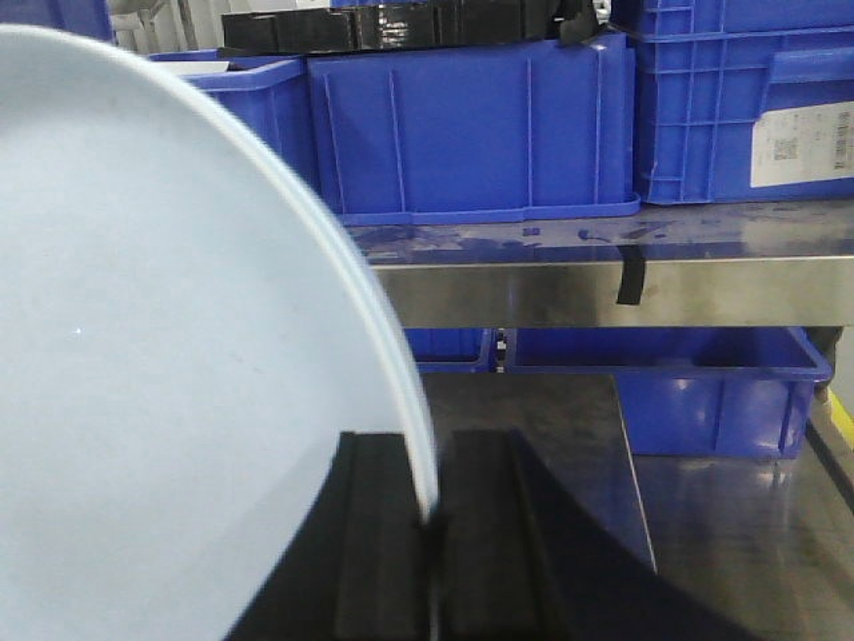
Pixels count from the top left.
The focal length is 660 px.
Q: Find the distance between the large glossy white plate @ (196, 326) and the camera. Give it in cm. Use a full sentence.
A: The range from the camera to the large glossy white plate @ (196, 326) is 13.9 cm.
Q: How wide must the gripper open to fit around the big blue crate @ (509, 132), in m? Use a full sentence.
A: The span of the big blue crate @ (509, 132) from edge to edge is 0.171 m.
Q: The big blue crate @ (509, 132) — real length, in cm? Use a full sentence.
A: Measured along its longest side, the big blue crate @ (509, 132) is about 32.2 cm.
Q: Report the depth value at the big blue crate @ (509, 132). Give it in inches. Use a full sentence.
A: The distance from the camera to the big blue crate @ (509, 132) is 26.4 in.
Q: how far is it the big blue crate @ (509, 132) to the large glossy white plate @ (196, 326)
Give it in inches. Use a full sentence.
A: The vector from the big blue crate @ (509, 132) to the large glossy white plate @ (196, 326) has a length of 22.6 in.
